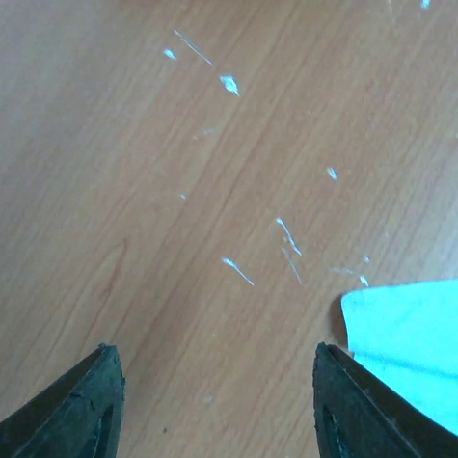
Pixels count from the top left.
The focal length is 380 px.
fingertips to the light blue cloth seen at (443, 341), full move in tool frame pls 4.0 in right, 1.7 in down, 2.4 in forward
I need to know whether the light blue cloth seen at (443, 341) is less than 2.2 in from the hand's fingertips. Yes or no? No
